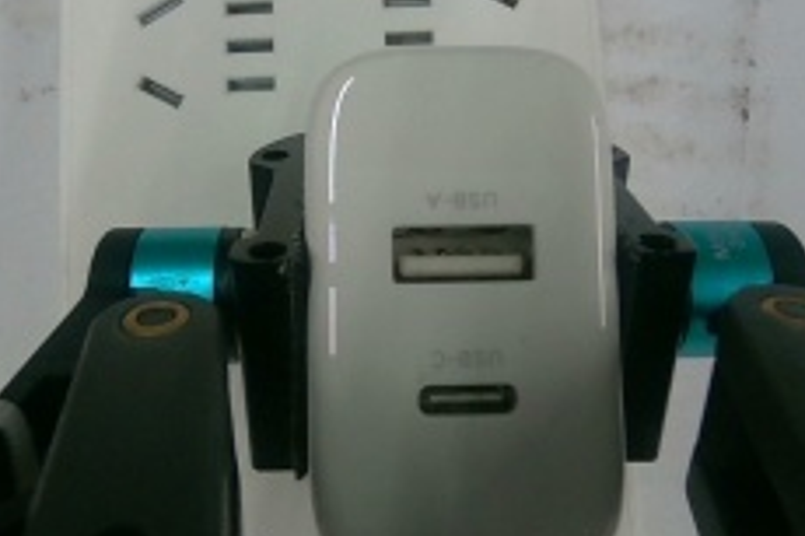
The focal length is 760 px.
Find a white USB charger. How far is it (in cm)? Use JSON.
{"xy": [463, 310], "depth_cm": 8.3}
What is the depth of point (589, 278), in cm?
8.3
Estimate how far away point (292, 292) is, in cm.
8.3
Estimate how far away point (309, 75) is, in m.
0.120
